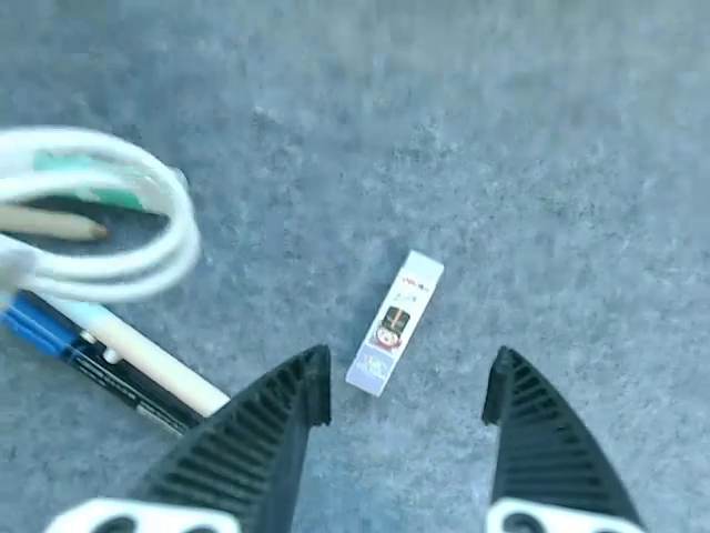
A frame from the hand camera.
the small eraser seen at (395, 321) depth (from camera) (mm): 199
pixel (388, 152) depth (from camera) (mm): 217
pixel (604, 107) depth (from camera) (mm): 214
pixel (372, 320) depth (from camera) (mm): 214
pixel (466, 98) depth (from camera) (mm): 217
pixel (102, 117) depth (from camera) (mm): 223
